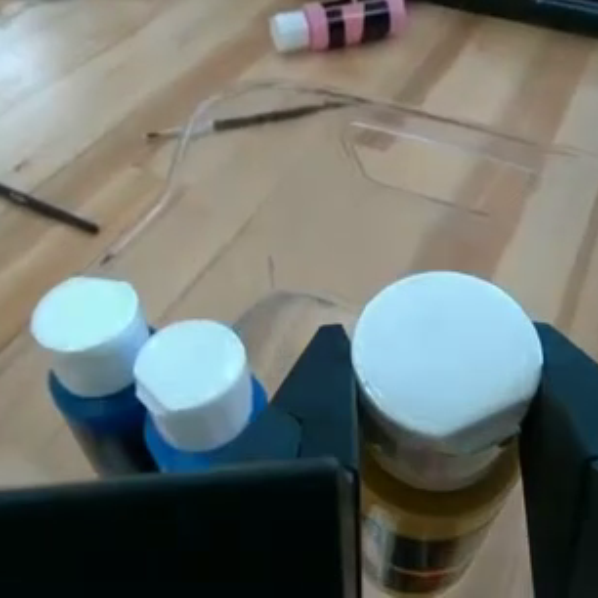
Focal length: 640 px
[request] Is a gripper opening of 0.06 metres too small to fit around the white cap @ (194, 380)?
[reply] nope
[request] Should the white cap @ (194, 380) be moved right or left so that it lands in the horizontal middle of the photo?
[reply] right
